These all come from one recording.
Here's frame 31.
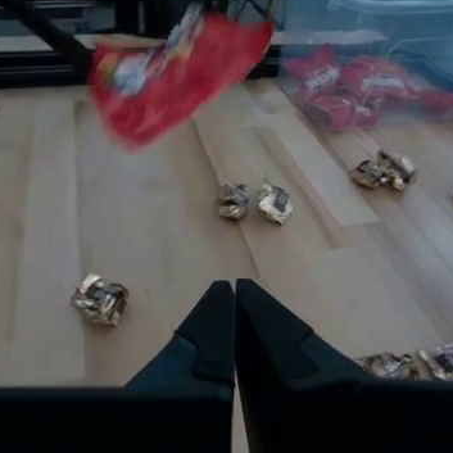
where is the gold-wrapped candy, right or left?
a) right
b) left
b
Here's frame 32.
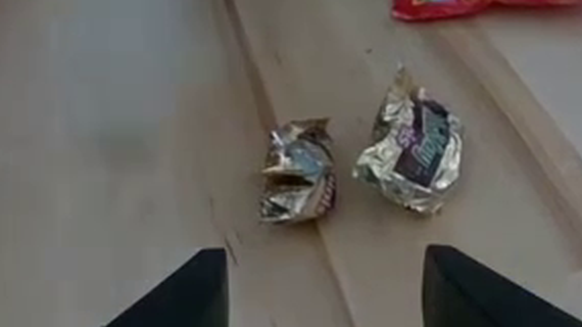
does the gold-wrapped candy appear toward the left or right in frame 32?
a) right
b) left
a
